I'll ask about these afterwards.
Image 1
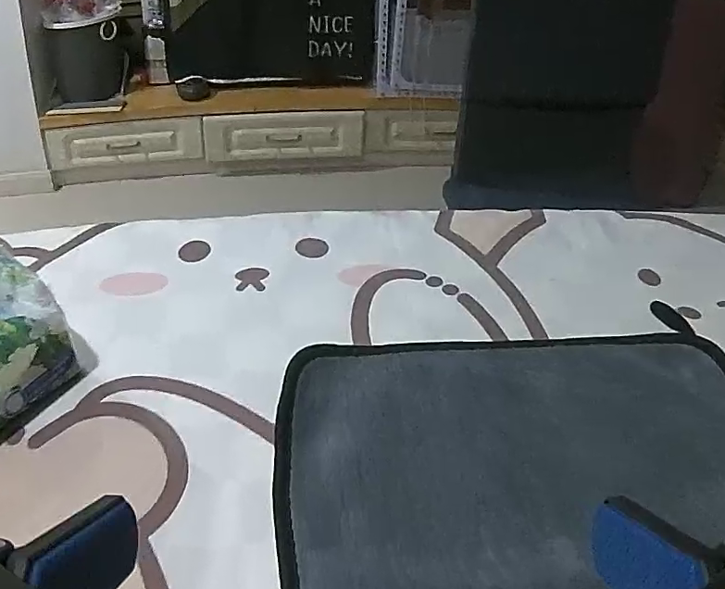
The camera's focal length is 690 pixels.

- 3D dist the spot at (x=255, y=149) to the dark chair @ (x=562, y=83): 1.15 meters
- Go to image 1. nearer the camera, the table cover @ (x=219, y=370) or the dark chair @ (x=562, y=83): The table cover
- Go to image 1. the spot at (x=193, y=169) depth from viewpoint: 2.09 meters
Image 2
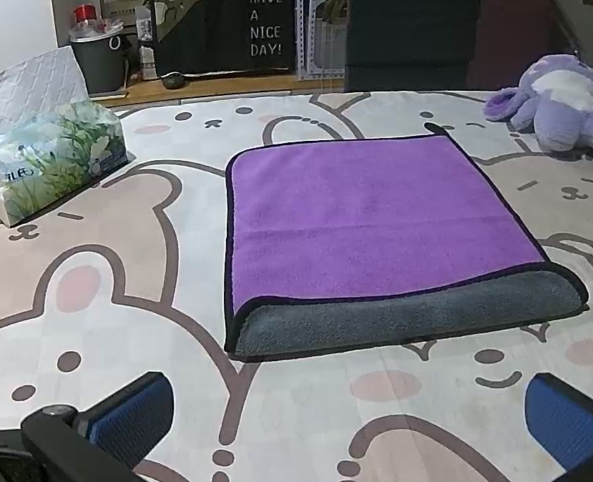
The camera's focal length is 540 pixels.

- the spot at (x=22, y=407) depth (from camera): 0.35 meters
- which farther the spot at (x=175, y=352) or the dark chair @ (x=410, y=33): The dark chair @ (x=410, y=33)
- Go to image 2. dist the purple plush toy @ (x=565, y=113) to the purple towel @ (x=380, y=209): 0.31 meters
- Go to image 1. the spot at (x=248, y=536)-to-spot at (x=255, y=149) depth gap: 1.75 meters
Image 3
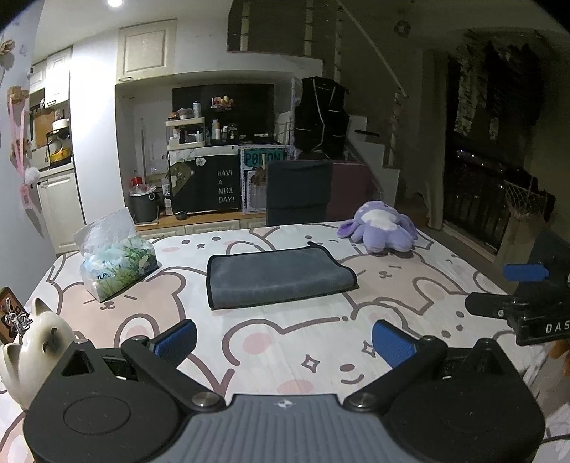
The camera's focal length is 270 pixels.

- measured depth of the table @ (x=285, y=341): 0.42 meters
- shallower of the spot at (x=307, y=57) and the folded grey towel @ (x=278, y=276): The folded grey towel @ (x=278, y=276)
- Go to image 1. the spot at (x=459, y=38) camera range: 1.92 meters
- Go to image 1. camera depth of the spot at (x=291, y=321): 0.45 meters
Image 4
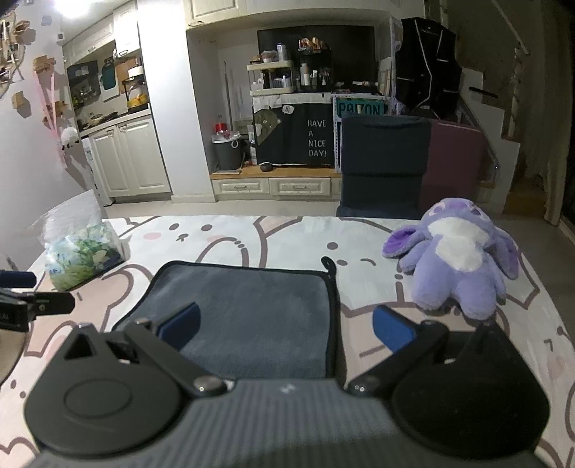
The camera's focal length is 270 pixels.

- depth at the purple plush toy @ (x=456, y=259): 0.32 meters
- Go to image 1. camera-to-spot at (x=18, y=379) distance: 0.36 meters
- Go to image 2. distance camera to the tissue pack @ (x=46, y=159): 0.53 meters
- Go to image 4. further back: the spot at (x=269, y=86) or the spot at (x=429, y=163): The spot at (x=269, y=86)
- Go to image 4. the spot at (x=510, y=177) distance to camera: 1.64 meters
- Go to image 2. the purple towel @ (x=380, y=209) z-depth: 0.54 meters
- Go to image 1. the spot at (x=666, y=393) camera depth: 0.40 meters
